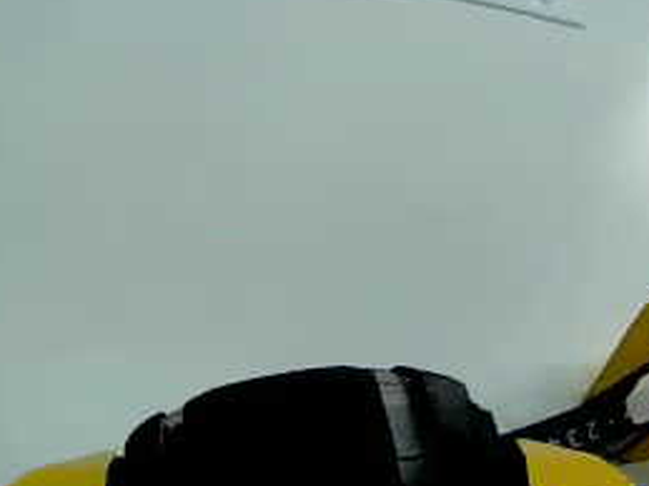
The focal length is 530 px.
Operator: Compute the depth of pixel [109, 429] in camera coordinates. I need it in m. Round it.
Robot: Approximately 0.15 m
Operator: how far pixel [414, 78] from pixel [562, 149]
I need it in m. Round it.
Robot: Approximately 0.10 m
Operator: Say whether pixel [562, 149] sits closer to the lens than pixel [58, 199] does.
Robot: No
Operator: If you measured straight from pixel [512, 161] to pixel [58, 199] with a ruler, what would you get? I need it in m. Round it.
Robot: Approximately 0.22 m
